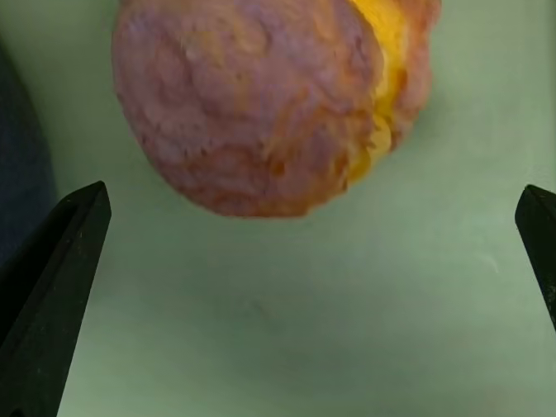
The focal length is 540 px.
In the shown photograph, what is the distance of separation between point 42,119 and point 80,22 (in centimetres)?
3.2

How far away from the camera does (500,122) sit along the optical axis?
0.528 ft

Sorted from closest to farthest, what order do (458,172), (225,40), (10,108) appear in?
1. (225,40)
2. (10,108)
3. (458,172)

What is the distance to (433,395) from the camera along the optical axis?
19.7 cm

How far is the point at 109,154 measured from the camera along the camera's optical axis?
169 mm

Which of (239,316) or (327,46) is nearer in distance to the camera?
(327,46)

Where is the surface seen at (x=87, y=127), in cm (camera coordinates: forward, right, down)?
(16.6, -6.0, -2.5)

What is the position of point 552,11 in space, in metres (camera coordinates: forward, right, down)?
(0.150, 0.075, -0.054)

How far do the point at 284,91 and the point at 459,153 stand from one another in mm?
79

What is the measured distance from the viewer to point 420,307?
0.603 ft

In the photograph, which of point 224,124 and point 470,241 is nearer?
point 224,124

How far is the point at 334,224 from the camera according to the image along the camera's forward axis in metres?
0.17

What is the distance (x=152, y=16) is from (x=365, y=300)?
0.385 ft

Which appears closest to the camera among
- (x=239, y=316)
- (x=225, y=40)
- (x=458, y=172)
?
(x=225, y=40)

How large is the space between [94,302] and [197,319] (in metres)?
0.04

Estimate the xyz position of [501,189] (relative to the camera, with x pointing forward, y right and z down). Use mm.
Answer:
(168, 69, -6)

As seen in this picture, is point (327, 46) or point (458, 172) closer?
point (327, 46)

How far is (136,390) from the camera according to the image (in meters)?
0.20

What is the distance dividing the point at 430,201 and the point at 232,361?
0.298ft

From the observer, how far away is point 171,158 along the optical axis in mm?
117

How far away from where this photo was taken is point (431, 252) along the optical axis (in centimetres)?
17.6

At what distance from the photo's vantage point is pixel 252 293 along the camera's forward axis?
18.5 centimetres
